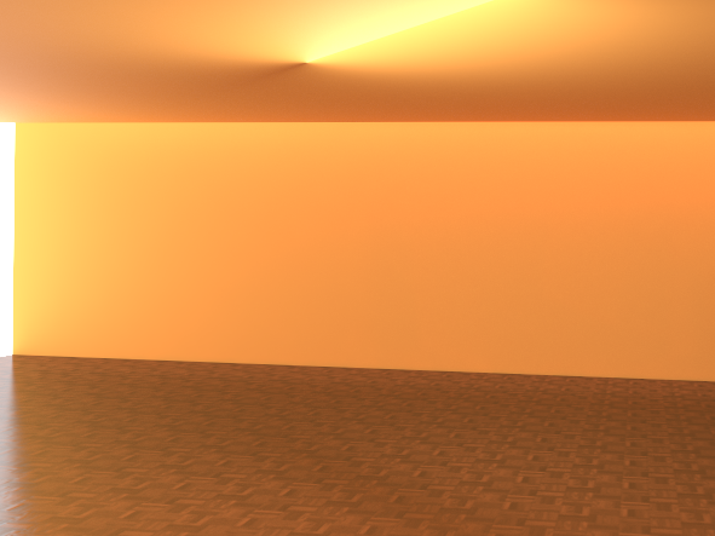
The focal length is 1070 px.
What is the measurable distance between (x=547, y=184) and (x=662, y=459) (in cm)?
305

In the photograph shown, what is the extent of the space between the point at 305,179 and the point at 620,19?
14.5 feet

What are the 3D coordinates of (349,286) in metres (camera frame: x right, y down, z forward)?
(-0.06, 0.13, 7.73)

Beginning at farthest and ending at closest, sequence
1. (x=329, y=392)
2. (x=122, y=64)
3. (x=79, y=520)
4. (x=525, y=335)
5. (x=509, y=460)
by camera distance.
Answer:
(x=525, y=335), (x=329, y=392), (x=122, y=64), (x=509, y=460), (x=79, y=520)

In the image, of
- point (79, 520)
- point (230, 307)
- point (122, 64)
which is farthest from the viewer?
point (230, 307)

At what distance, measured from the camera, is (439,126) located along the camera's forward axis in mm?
7525

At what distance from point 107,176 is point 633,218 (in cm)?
389

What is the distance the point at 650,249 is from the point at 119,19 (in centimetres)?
443

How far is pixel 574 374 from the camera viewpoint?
7.34 m

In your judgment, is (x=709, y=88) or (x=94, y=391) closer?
(x=709, y=88)

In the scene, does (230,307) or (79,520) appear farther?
(230,307)

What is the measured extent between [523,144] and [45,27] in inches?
159

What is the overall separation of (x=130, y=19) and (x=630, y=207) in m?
4.31

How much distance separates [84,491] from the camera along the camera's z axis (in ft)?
13.5

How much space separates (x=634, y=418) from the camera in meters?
5.68

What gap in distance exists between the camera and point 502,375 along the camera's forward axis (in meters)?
7.34

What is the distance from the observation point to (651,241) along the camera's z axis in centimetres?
717

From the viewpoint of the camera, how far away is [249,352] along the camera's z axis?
794cm

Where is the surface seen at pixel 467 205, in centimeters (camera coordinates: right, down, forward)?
(77, -44, 749)

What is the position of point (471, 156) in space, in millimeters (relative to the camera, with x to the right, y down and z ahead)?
(798, -781, 7472)

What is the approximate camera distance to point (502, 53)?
4318mm

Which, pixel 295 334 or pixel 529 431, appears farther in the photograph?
pixel 295 334

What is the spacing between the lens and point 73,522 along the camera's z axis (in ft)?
12.1
